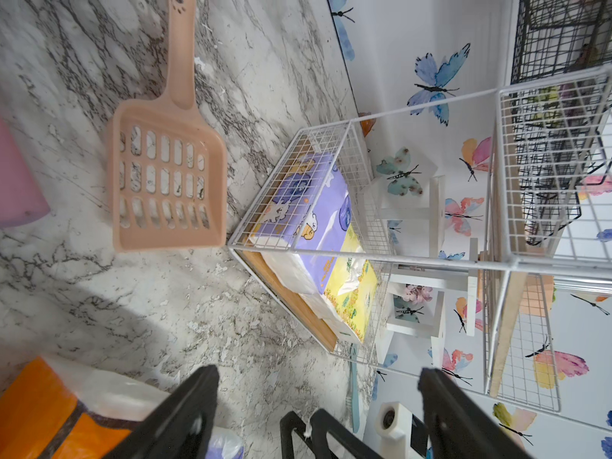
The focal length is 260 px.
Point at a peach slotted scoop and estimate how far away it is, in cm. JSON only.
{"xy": [166, 150], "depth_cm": 20.7}
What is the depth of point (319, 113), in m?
0.409
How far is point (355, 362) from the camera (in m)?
0.524
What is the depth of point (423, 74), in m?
0.483
